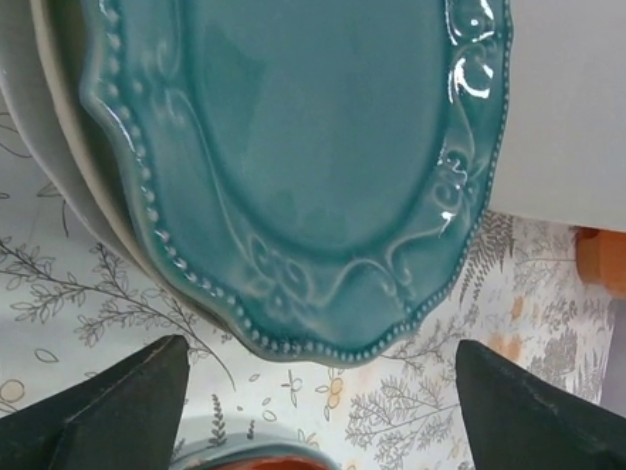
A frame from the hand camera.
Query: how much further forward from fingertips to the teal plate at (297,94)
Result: 7.0 cm
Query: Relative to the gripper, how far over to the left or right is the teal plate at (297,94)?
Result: 0.8 cm to the left
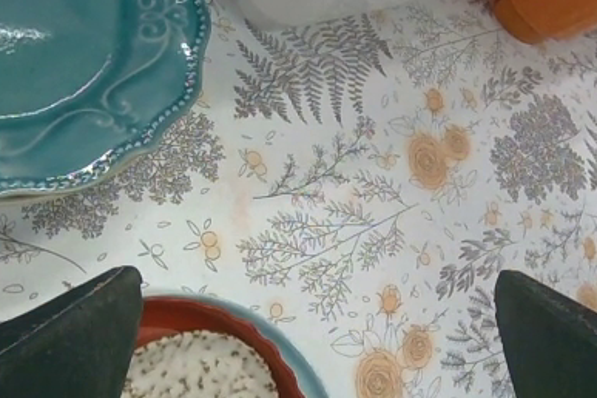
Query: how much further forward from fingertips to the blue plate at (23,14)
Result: 14.7 cm
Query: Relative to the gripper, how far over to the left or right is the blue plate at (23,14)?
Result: 12.8 cm to the left
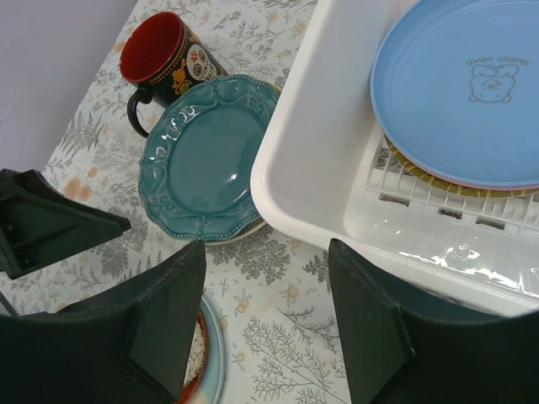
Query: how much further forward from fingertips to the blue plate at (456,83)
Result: 18.7 cm
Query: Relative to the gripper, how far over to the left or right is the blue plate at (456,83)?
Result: 16.4 cm to the right
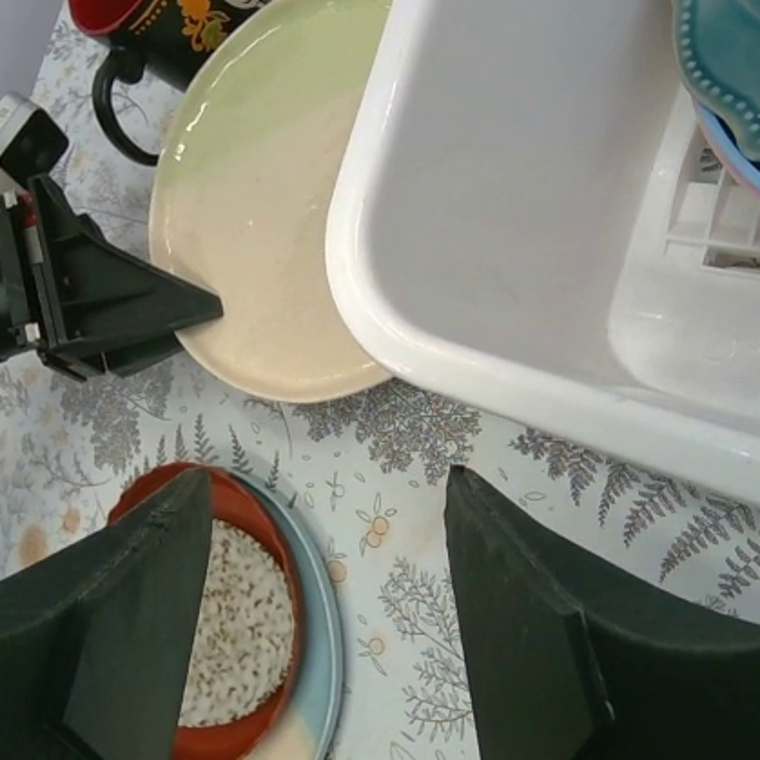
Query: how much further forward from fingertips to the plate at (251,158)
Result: 25.9 cm
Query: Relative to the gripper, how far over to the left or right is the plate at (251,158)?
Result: 4.4 cm to the left
